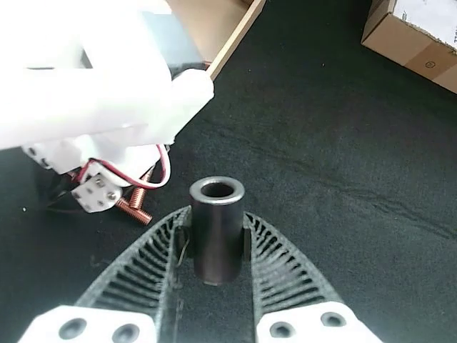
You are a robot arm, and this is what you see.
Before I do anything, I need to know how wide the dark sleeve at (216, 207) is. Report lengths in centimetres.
2.0 centimetres.

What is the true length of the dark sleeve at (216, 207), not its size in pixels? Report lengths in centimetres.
4.3 centimetres.

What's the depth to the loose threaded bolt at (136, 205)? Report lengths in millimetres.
284 millimetres.

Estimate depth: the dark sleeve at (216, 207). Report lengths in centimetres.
11.3 centimetres.

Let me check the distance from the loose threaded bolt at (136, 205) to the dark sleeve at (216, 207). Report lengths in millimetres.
187 millimetres.

